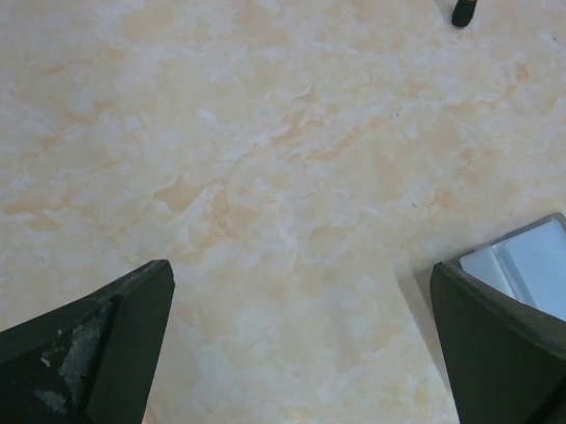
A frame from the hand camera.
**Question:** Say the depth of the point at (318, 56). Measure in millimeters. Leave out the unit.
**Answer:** 431

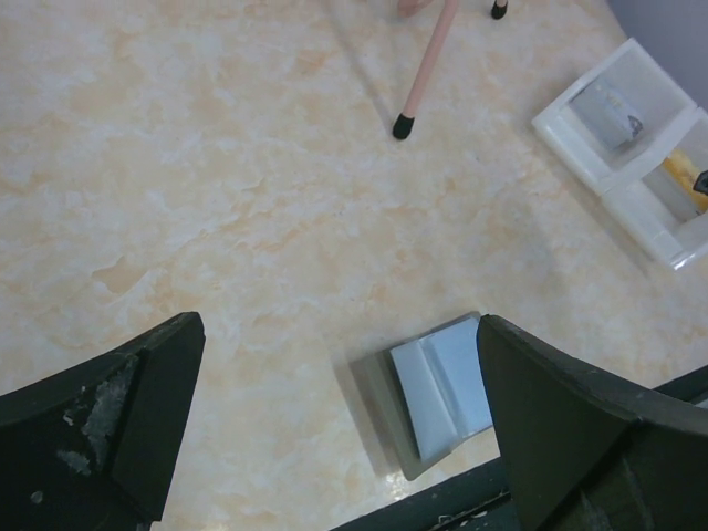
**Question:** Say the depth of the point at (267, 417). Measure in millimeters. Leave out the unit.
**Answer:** 390

